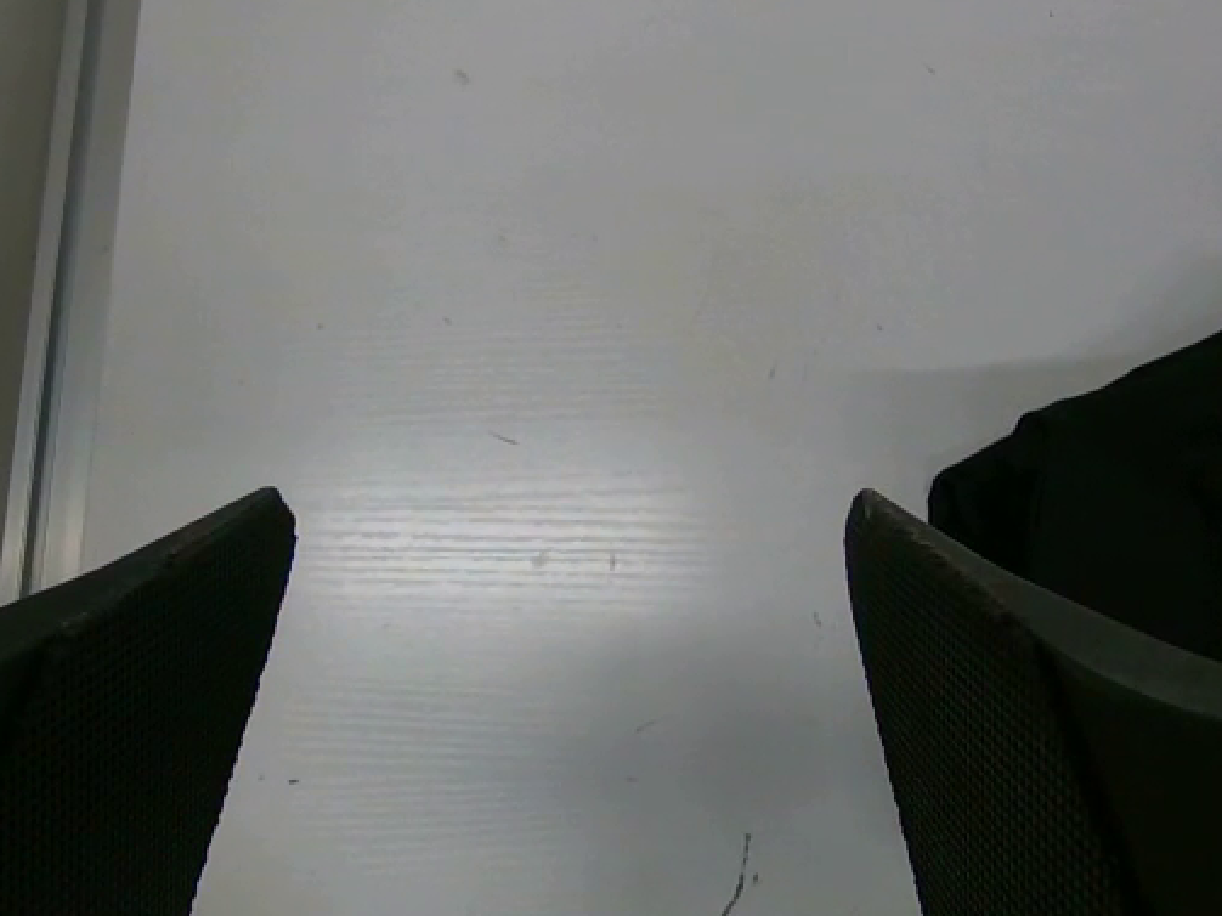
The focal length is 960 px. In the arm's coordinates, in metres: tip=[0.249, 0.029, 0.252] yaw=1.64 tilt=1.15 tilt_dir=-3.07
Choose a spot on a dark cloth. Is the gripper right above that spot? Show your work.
Dark cloth: at (1191, 496)
Spot straight below the gripper: (595, 594)
Gap right in the image ≈ 0.235 m
Gap up in the image ≈ 0.038 m
Image right, in the arm's axes = (cos(yaw), sin(yaw)) = (cos(1.64), sin(1.64)) = (-0.069, 0.998)
Image up, in the arm's axes = (-sin(yaw), cos(yaw)) = (-0.998, -0.069)
Move = gap right × image right + gap up × image up = 0.235 × (-0.069, 0.998) + 0.038 × (-0.998, -0.069) = (-0.054, 0.232) m
Goal = tip + move = (0.249, 0.029) + (-0.054, 0.232) = (0.195, 0.261) m
Length of the move = √((-0.054)² + 0.232²) = 0.238 m
Lined up (within 0.02 m)? 0.238 ≥ 0.02, so no
